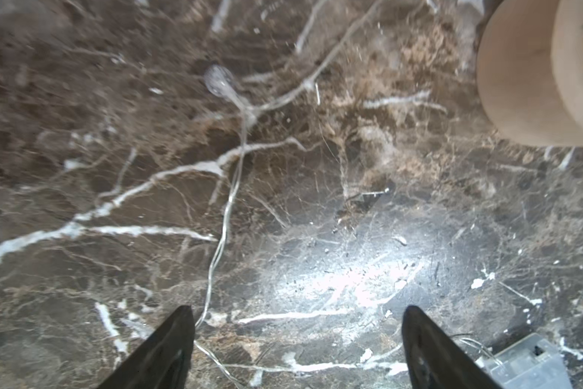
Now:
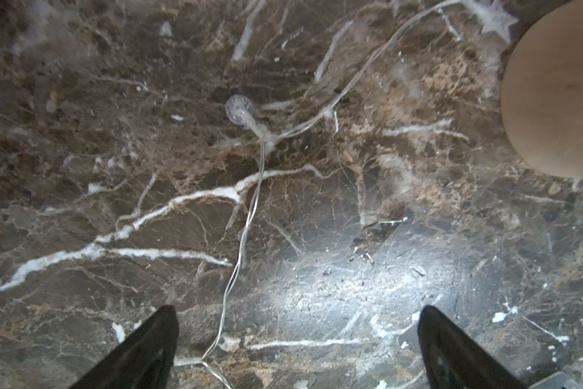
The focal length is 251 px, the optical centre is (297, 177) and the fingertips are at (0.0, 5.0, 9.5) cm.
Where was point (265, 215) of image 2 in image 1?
[249, 189]
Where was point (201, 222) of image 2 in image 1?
[184, 198]
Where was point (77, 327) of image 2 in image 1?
[59, 308]
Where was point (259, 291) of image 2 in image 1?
[244, 266]
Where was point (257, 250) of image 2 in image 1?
[242, 225]
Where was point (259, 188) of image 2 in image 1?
[242, 162]
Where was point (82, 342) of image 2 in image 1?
[65, 323]
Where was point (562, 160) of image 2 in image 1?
[533, 127]
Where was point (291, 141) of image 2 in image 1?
[273, 114]
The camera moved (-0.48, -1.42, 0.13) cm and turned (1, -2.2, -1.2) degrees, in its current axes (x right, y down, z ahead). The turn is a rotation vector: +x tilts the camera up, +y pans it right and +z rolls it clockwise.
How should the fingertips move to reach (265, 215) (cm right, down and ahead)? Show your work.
Match in image 1: (249, 189)
Lens distortion: small, but non-square pixels can throw off triangulation
Depth: about 17.1 cm
Right of the camera = (x - centre x) * depth / focal length = (265 - 297) * 17.1 / 251 = -2.2 cm
Down from the camera = (y - centre y) * depth / focal length = (215 - 177) * 17.1 / 251 = 2.6 cm
From the fingertips = (right, down, depth) - fingertips = (-2.2, 2.6, 17.1) - (0.0, 5.0, 9.5) = (-2.2, -2.4, 7.6) cm
Would closing now pinch that exact spot? no
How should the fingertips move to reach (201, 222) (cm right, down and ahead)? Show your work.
Match in image 1: (184, 198)
Lens distortion: small
Corrected for the turn = (184, 198) rotated by (-1, 2.2, 1.2) degrees = (195, 200)
Shift in y = 200 - 222 = -22 px
Pixels from centre = 200 - 177 = 23 px
Depth = (focal length * move down - pixels from centre * move ahead) / shift = (251 * (-1.42) - 23 * 0.13) / (-22) = (-356.42 - 2.99) / (-22) = -359.41 / (-22) = 16.3 cm
Right of the camera = (x - centre x) * depth / focal length = (201 - 297) * 16.3 / 251 = -6.2 cm
Down from the camera = (y - centre y) * depth / focal length = (222 - 177) * 16.3 / 251 = 2.9 cm
From the fingertips = (right, down, depth) - fingertips = (-6.2, 2.9, 16.3) - (0.0, 5.0, 9.5) = (-6.2, -2.1, 6.8) cm
Would closing now pinch that exact spot? no
